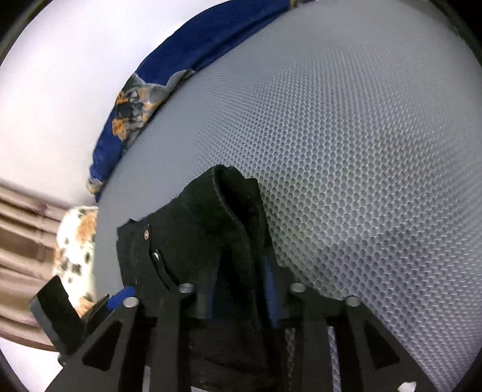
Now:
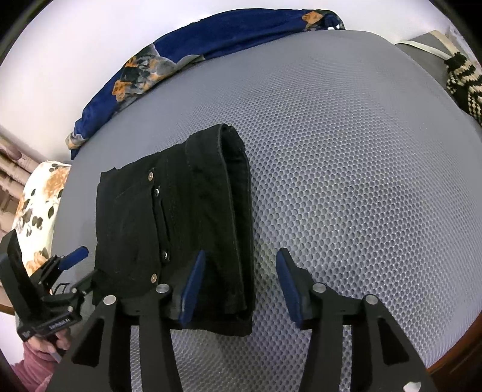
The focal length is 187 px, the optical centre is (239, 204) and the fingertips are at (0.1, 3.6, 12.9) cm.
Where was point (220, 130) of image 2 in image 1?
[214, 177]
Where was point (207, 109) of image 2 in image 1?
[211, 128]
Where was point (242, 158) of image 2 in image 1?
[255, 211]
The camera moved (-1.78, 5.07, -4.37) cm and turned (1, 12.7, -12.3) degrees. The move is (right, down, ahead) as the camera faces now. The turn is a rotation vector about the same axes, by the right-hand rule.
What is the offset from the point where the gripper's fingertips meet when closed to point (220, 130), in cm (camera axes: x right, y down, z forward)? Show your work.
In image 1: (214, 177)
Lens distortion: too large to triangulate
Depth: about 15.8 cm
Right of the camera: about -1.8 cm
Down from the camera: about -6.7 cm
Offset = (right, down, depth) - fingertips = (-1.8, -6.7, 15.8) - (0.1, 3.6, 12.9) = (-1.9, -10.3, 2.9) cm
Would closing now pinch that exact spot? no
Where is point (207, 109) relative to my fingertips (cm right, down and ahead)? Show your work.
In image 1: (211, 128)
Lens distortion: too large to triangulate
Depth: about 27.3 cm
Right of the camera: about -5.4 cm
Down from the camera: about -15.5 cm
Offset = (right, down, depth) - fingertips = (-5.4, -15.5, 27.3) - (0.1, 3.6, 12.9) = (-5.5, -19.1, 14.4) cm
Would closing now pinch that exact spot? no
